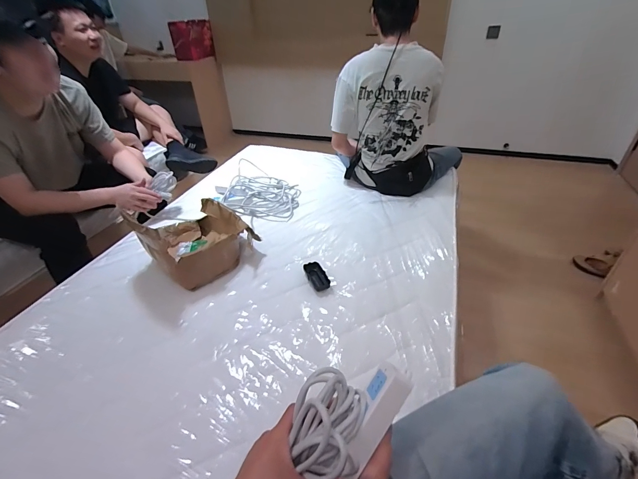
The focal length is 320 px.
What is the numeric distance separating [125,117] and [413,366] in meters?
2.208

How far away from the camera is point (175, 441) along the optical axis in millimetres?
634

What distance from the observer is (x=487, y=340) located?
1276mm

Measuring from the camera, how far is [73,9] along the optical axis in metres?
1.504

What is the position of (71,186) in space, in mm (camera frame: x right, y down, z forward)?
(-1102, -238, 1430)

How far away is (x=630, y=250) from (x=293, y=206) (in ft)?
4.863

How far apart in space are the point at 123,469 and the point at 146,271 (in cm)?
56.4

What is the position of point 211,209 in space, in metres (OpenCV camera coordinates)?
(-0.381, -0.106, 1.136)

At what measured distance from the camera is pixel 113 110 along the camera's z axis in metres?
1.983

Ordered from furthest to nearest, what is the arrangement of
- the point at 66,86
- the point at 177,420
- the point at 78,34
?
the point at 78,34 → the point at 66,86 → the point at 177,420

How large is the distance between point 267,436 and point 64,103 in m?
1.443

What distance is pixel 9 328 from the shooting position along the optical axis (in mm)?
868

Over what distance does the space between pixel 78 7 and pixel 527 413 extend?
225.9cm

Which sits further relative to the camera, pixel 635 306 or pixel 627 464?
pixel 635 306

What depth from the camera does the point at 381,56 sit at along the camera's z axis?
1.202 m

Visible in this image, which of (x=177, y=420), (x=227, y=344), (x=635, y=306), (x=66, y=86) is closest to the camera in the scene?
(x=177, y=420)

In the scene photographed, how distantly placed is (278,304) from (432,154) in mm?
1134

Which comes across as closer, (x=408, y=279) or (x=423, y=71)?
(x=408, y=279)

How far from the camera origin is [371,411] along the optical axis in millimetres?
396

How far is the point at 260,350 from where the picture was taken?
0.775 metres

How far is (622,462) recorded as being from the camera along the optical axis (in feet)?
2.276

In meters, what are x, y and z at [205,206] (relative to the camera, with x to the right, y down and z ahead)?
(-0.405, -0.118, 1.146)
